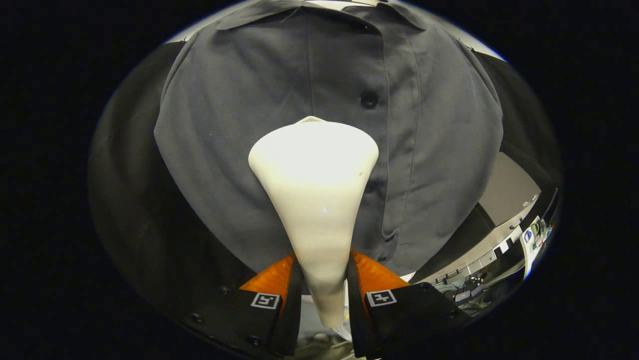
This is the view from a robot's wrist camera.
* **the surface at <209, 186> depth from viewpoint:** 0.151 m
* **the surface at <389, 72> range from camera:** 0.105 m
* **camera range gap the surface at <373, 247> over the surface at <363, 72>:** 0.120 m
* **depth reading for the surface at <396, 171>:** 0.166 m
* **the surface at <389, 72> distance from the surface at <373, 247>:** 0.256 m
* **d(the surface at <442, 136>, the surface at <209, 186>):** 0.270 m
